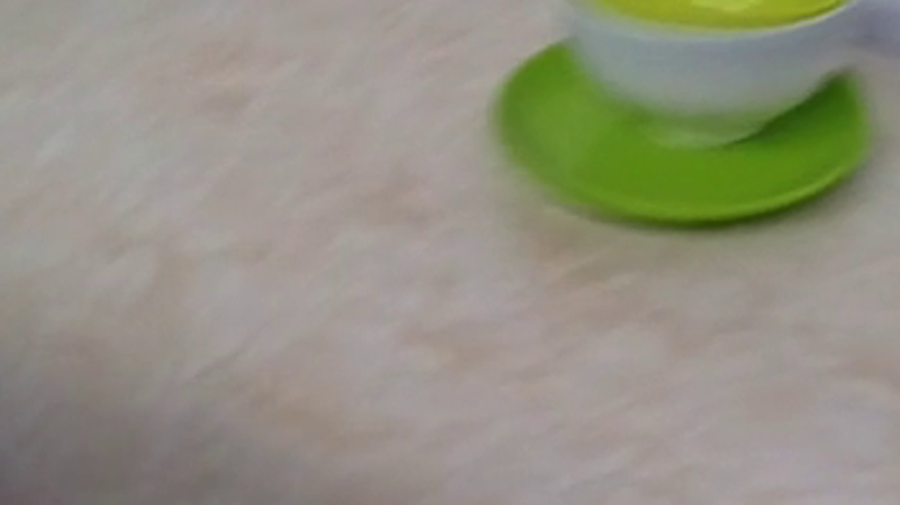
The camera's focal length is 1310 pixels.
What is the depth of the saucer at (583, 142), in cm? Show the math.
Actual size ≈ 14.4 cm
Edge pixels: (496, 122), (863, 161)
Apparent size = √((863 - 496)² + (161 - 122)²) = 369 px
Depth = focal length × actual size / apparent size = 1310 × 14.4 / 369 = 51.1 cm
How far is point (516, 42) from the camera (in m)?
0.60
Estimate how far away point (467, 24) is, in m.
0.61
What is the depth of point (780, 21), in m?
0.45
